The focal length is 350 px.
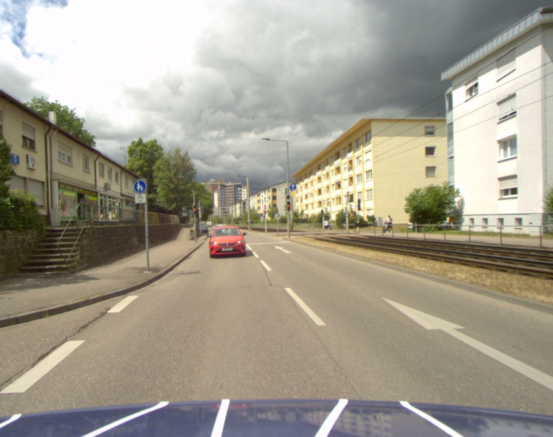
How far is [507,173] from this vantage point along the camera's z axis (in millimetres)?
25720

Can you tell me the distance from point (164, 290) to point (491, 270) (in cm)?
953

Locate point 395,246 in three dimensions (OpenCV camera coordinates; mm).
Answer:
(6227, 1568, 20043)

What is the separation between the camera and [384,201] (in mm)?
48730

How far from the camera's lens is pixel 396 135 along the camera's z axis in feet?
161

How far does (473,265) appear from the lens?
12050 millimetres

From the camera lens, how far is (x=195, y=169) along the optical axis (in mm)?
44882

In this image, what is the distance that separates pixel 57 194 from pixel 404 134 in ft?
140

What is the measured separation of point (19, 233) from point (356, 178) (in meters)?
49.5

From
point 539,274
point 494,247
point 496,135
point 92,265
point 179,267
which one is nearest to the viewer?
point 539,274

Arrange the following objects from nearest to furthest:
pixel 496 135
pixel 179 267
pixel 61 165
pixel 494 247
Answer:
pixel 179 267, pixel 494 247, pixel 61 165, pixel 496 135

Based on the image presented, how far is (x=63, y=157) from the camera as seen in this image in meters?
22.6

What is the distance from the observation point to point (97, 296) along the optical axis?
24.3 ft

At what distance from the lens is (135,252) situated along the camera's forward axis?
18565 millimetres

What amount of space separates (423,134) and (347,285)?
45.8 m

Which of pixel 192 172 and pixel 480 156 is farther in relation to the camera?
pixel 192 172

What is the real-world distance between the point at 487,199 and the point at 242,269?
2272 cm

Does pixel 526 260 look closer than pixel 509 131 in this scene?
Yes

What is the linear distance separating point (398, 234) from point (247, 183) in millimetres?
35323

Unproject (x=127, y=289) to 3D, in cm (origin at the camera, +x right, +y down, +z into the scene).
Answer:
(-382, 182, 833)

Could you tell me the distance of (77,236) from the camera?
11605 mm

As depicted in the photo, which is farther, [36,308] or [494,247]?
[494,247]

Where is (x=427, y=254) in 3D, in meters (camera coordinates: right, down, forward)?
(6.67, 1.65, 17.04)
